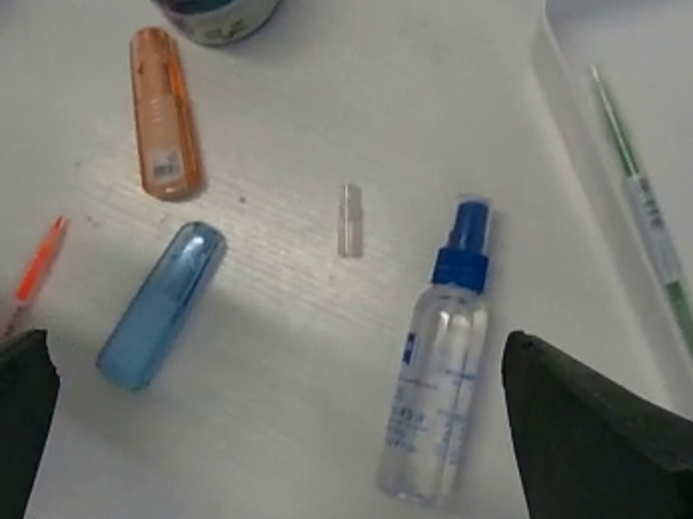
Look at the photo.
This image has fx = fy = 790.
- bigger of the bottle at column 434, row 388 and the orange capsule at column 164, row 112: the bottle
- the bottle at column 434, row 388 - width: 32 mm
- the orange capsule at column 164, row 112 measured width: 28 mm
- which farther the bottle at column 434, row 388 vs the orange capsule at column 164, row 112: the orange capsule
